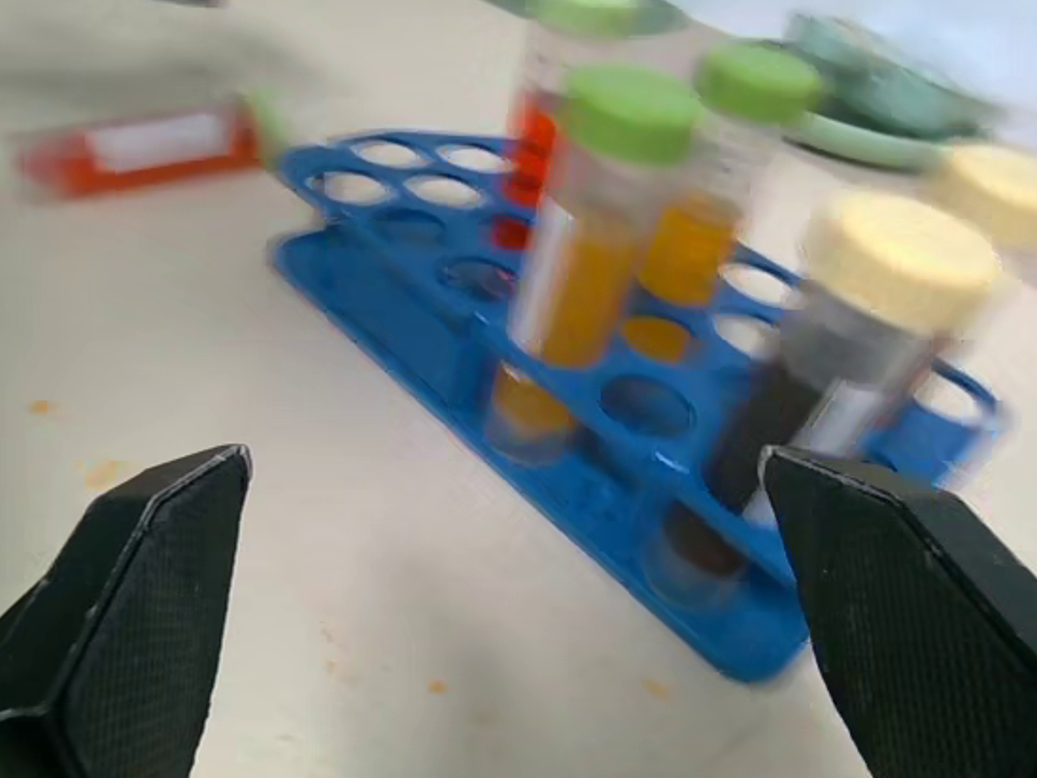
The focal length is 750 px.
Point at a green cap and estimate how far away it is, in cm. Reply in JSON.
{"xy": [629, 114], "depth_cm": 17.6}
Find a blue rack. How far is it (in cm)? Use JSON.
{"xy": [403, 269], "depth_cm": 25.1}
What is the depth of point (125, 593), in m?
0.06
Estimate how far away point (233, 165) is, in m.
0.35
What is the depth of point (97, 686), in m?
0.06
